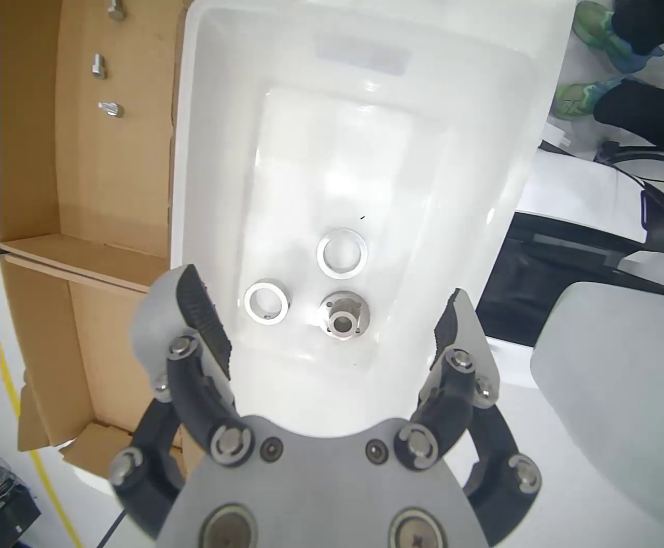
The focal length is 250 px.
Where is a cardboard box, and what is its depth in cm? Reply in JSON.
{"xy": [104, 170], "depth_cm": 26.0}
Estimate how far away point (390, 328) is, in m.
0.274
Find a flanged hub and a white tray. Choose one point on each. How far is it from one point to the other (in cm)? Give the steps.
Flanged hub: at (358, 313), depth ~ 25.4 cm
White tray: at (217, 130), depth ~ 23.3 cm
Offset in the image plane ~ 22.5 cm
Depth offset = 25.4 - 23.3 = 2.1 cm
Total distance = sqrt(offset in the image plane**2 + depth offset**2) = sqrt(22.5**2 + 2.1**2) = 22.6 cm
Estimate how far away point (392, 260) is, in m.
0.251
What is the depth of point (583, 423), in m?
0.222
